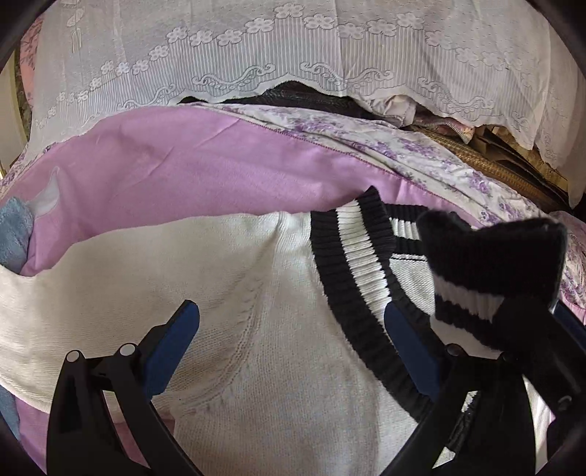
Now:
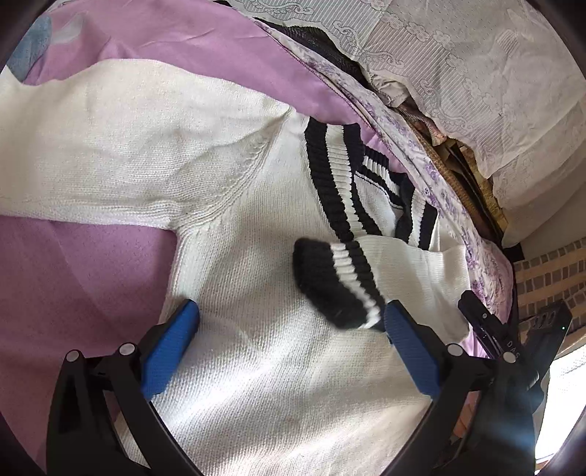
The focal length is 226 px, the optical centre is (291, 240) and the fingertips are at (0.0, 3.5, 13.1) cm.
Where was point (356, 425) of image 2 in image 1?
out of view
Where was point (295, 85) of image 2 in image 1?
[286, 170]
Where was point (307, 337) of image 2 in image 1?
out of view
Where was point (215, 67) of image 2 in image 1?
[185, 199]
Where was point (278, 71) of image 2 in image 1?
[261, 162]
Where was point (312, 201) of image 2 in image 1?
[336, 344]
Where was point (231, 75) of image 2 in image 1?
[208, 199]
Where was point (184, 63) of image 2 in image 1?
[150, 211]
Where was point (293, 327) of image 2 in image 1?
out of view
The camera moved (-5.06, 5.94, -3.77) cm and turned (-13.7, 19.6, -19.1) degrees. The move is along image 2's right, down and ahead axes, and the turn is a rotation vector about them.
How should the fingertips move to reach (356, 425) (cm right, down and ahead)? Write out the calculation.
Match in image 1: out of view, so can't triangulate
Depth by eye ≈ 11.1 cm
Right of the camera ≈ 4.5 cm
Down from the camera ≈ 12.7 cm
From the fingertips = (right, down, depth) - fingertips = (4.5, 12.7, 11.1) - (0.0, 3.5, 13.1) = (4.5, 9.2, -2.0) cm
Is that point where the fingertips would close? no
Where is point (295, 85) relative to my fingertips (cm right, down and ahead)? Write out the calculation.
Match in image 1: (286, 170)
Lens distortion: significant, but it mostly cancels in the depth
Corrected for the turn = (286, 170) rotated by (13.7, -19.6, 19.1) degrees = (239, 88)
Parallax in x = 239 - 295 = -56 px
Pixels from centre = 239 - 291 = -52 px
Depth = (focal length * move right - pixels from centre * move ahead) / parallax = (226 * (-5.06) - (-52) * (-3.77)) / (-56) = (-1143.56 - 196.04) / (-56) = -1339.6 / (-56) = 23.9 cm
Right of the camera ≈ 0.5 cm
Down from the camera ≈ -19.8 cm
From the fingertips = (right, down, depth) - fingertips = (0.5, -19.8, 23.9) - (0.0, 3.5, 13.1) = (0.5, -23.3, 10.8) cm
Is that point where the fingertips would close? no
